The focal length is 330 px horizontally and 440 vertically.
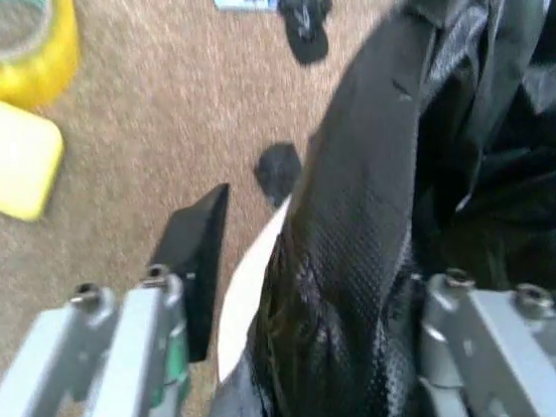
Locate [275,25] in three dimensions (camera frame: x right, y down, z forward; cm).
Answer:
(-0.4, -18.2, 43.4)

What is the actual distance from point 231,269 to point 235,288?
19mm

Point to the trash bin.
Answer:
(248, 287)

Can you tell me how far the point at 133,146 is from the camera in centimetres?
33.7

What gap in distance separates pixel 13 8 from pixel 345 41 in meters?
0.400

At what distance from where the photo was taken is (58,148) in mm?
294

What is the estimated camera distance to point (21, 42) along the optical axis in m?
0.315

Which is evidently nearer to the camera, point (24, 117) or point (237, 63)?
point (24, 117)

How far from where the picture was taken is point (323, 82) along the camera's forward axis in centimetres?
44.5

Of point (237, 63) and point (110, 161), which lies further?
point (237, 63)

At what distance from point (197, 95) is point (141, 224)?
12.9 cm

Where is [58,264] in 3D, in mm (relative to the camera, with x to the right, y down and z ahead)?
(-201, 39, 291)

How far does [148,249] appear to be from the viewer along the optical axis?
1.056ft

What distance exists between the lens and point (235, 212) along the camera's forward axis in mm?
363

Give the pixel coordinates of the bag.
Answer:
(349, 227)

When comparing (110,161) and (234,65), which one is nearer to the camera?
(110,161)

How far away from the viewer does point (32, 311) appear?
0.276 metres

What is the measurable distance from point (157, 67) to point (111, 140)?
83 mm

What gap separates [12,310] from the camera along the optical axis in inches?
10.67
